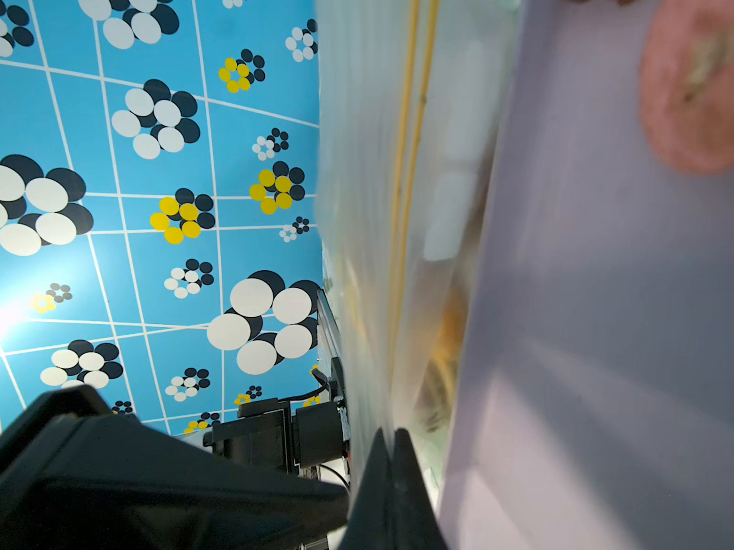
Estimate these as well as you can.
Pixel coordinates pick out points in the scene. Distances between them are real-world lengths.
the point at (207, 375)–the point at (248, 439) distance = 36.7 cm.
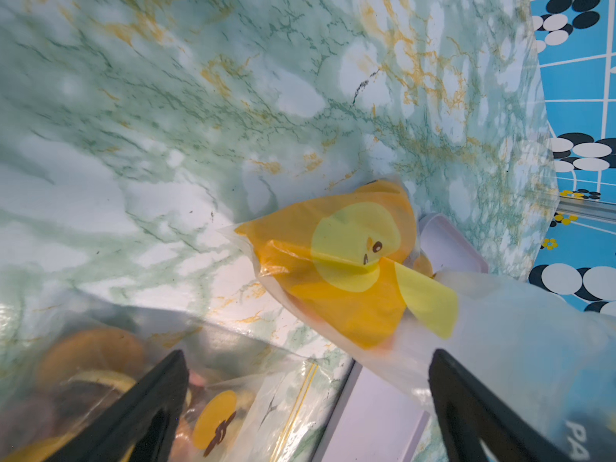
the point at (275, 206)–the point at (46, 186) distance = 11.6 cm.
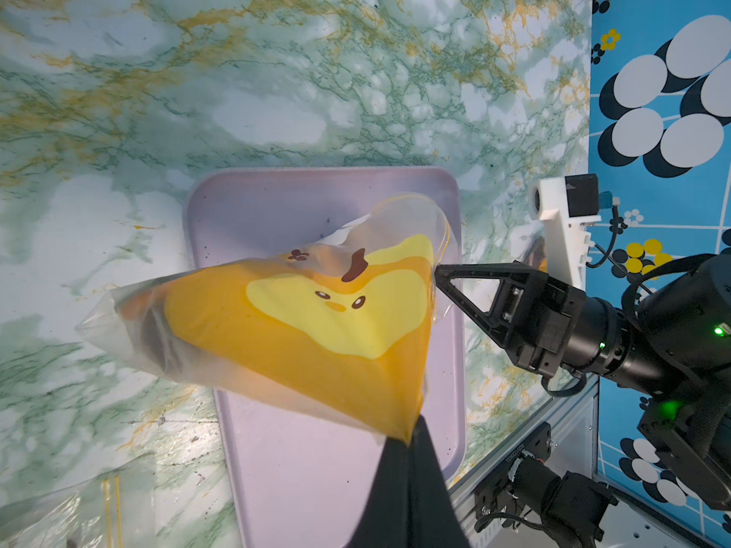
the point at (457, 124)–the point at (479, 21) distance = 12.2 cm.
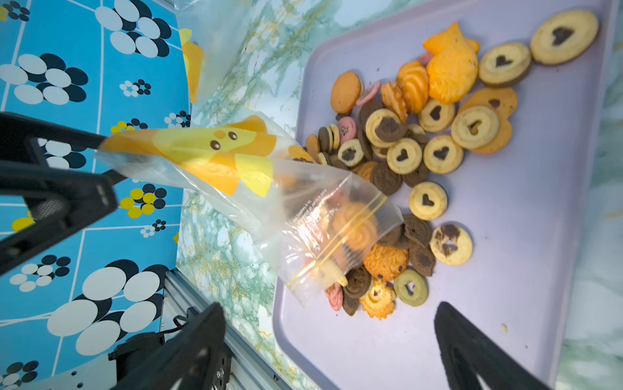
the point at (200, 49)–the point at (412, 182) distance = 43.9 cm.
